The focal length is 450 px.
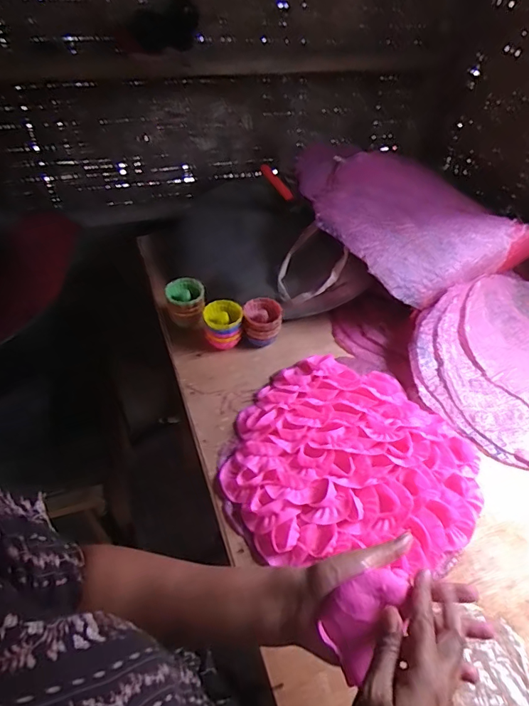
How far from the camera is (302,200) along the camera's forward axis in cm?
82.7

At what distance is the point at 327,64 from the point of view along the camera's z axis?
1209 millimetres

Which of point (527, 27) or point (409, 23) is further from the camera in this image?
point (409, 23)

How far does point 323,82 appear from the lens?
1.233 m

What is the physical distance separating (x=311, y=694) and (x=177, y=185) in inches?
48.38

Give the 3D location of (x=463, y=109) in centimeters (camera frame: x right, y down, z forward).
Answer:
(55.9, -68.3, 126.3)

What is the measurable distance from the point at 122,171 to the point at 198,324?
69.0 cm

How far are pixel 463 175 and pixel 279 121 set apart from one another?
0.553 metres

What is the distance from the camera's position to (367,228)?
765mm

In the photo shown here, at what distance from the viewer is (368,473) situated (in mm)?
584

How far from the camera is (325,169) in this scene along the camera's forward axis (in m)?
0.958

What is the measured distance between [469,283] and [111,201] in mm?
976

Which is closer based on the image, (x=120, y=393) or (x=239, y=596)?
(x=239, y=596)

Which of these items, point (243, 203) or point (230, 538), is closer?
point (230, 538)

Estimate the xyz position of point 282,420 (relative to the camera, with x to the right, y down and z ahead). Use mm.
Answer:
(26, 95, 640)

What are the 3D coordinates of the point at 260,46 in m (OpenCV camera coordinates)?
(-0.010, -0.766, 1.128)

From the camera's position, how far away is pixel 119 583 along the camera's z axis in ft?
1.290

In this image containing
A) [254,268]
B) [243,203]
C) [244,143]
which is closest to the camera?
[254,268]

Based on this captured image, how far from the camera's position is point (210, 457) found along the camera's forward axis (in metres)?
0.623

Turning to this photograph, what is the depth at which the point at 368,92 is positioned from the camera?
4.184ft

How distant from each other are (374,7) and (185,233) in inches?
30.42

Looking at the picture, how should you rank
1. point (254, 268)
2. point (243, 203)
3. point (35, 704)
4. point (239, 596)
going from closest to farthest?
1. point (35, 704)
2. point (239, 596)
3. point (254, 268)
4. point (243, 203)

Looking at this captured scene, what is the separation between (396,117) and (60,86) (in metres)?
0.910
